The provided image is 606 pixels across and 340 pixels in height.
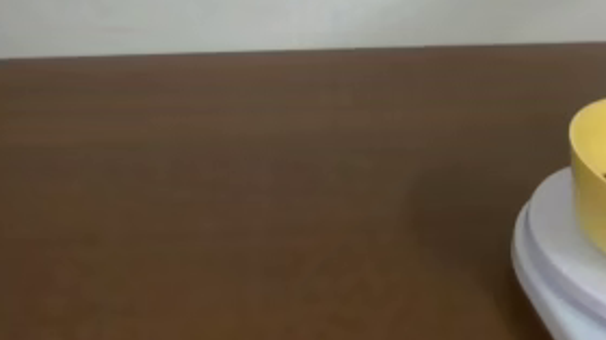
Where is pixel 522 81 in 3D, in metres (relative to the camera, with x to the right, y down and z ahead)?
(0.183, -0.075, 0.588)

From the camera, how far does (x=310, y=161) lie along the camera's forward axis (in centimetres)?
47.2

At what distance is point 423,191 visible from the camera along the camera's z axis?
0.445m

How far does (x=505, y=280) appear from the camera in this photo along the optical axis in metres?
0.378

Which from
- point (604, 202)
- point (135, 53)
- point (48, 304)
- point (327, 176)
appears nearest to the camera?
point (604, 202)

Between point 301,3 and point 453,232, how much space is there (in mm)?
283

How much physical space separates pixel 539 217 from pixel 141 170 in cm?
24.6

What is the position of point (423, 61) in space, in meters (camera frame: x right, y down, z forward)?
(0.105, -0.096, 0.617)

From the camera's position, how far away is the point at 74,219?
1.345ft

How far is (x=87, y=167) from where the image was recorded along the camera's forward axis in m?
0.457

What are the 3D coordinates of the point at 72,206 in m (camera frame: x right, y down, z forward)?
(-0.138, 0.022, 0.420)

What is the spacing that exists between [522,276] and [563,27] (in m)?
0.381

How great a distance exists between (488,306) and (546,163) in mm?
155

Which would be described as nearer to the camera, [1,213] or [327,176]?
[1,213]

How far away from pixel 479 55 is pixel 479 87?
0.070 m

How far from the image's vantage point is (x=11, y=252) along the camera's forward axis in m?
0.384

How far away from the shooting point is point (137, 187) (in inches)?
17.32

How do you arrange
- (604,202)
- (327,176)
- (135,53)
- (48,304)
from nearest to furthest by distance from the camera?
1. (604,202)
2. (48,304)
3. (327,176)
4. (135,53)

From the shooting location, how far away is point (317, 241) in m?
0.402

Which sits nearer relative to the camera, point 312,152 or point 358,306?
point 358,306

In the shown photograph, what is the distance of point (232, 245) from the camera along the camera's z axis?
0.396 meters

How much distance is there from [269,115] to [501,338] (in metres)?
0.249

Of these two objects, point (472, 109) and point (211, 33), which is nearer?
point (472, 109)
